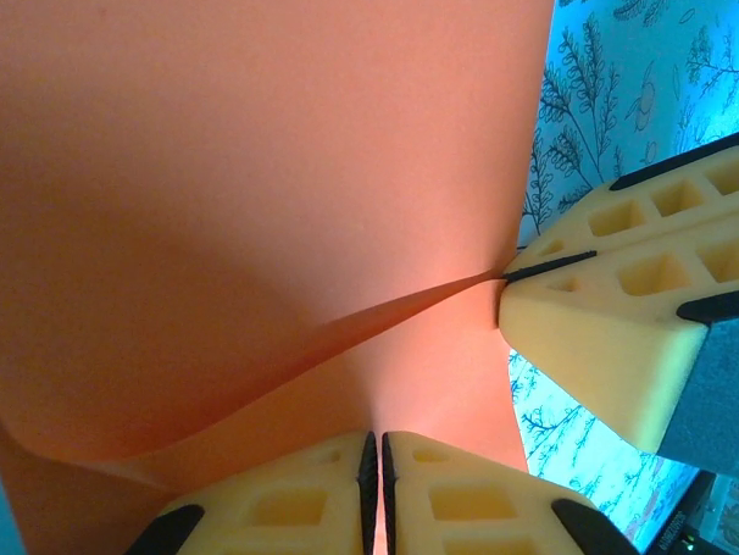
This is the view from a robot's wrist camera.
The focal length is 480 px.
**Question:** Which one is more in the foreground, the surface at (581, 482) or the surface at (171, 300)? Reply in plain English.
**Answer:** Out of the surface at (581, 482) and the surface at (171, 300), closest to the camera is the surface at (171, 300).

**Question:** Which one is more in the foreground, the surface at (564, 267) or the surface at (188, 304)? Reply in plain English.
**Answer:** Out of the surface at (564, 267) and the surface at (188, 304), closest to the camera is the surface at (188, 304).

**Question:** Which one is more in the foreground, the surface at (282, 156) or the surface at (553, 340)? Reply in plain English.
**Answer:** Out of the surface at (282, 156) and the surface at (553, 340), closest to the camera is the surface at (282, 156).

